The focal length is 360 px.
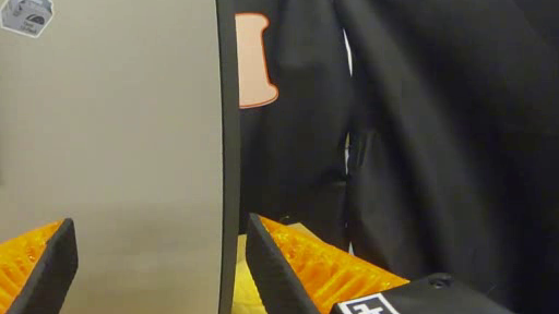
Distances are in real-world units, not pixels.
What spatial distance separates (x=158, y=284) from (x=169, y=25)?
0.29m

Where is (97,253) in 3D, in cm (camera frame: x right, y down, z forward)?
(-15.6, 11.1, 28.2)

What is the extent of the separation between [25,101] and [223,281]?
29.9cm

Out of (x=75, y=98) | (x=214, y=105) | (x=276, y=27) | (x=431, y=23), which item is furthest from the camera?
(x=276, y=27)

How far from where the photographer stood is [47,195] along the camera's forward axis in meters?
0.24

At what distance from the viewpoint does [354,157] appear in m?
1.13

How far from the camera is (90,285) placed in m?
0.29

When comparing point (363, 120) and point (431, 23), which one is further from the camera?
point (363, 120)

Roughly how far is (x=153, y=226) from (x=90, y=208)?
6.2 cm

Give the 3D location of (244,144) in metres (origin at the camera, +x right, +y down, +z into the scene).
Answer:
(-0.105, -0.042, 1.031)

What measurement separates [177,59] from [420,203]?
0.87m

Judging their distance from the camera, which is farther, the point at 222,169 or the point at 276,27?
the point at 276,27

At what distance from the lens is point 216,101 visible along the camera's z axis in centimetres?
29.3

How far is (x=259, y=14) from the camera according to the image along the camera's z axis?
0.96m

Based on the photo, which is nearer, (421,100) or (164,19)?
(164,19)

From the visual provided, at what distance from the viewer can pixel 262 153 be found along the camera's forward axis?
1071 mm

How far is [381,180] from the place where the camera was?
1.07m

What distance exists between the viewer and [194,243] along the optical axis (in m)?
0.33

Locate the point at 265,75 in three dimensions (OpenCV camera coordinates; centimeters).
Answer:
(-3.6, -27.1, 100.9)

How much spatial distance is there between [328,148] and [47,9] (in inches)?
39.15

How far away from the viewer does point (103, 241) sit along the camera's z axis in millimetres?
280

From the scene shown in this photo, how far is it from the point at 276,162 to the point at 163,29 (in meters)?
0.86

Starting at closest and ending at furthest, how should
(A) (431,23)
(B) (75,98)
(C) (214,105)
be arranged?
(B) (75,98) < (C) (214,105) < (A) (431,23)
